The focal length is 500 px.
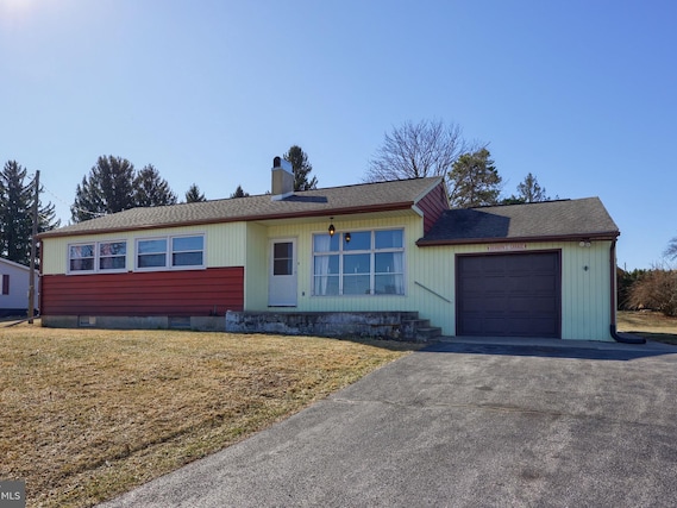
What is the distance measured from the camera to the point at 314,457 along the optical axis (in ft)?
12.6

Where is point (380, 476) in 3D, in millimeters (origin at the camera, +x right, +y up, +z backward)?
(288, -1544, -3469)

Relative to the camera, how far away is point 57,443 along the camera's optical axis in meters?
4.05

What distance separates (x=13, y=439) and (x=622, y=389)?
243 inches

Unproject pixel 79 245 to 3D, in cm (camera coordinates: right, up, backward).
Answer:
(-785, 25, -1486)

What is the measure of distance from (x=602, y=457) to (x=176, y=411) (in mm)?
3745

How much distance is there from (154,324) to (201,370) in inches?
297

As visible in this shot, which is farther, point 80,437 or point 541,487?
point 80,437

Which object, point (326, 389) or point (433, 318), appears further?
point (433, 318)

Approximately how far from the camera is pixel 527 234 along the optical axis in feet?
36.5

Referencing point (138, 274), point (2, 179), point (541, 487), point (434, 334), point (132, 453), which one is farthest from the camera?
point (2, 179)

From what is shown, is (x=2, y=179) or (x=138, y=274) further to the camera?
(x=2, y=179)

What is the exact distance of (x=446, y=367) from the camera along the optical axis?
7210 mm

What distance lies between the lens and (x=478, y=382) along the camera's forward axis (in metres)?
6.18

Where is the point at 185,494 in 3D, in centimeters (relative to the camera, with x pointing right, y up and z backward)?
(-101, -158, -325)

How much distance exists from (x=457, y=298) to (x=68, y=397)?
8597mm

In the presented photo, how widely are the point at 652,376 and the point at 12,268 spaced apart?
1193 inches

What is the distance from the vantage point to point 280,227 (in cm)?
1355

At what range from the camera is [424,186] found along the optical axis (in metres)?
13.1

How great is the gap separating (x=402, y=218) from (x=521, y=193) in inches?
1498

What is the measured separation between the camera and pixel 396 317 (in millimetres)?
10275

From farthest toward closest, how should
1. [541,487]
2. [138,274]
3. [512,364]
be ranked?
[138,274] > [512,364] > [541,487]

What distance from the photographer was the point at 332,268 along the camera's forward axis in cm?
1286
